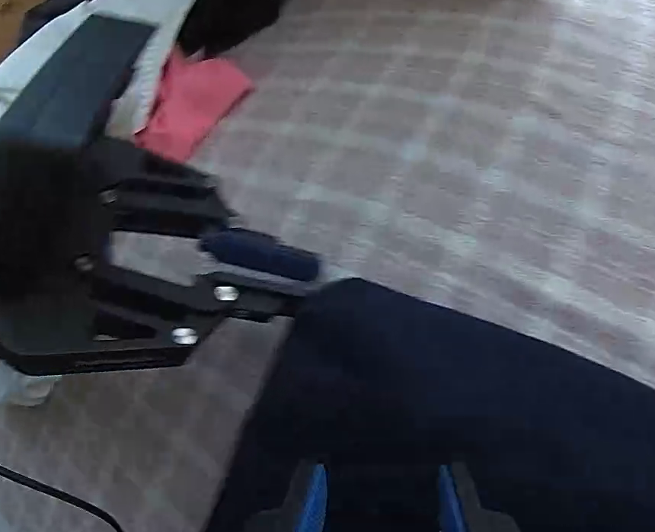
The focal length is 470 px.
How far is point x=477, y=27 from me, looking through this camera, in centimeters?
24.2cm, roughly.
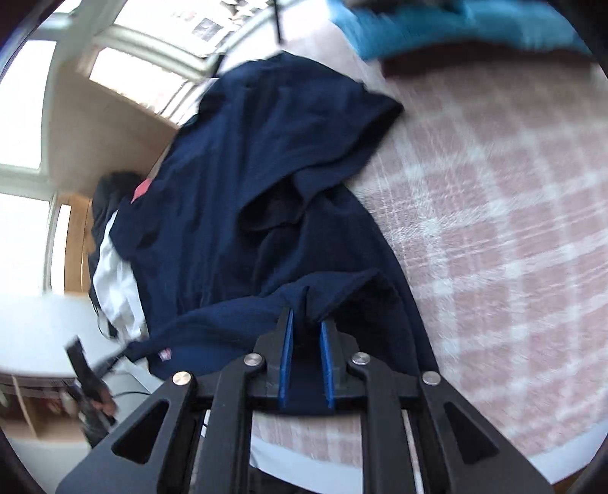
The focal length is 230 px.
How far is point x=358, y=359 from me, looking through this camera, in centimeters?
7.7cm, roughly.
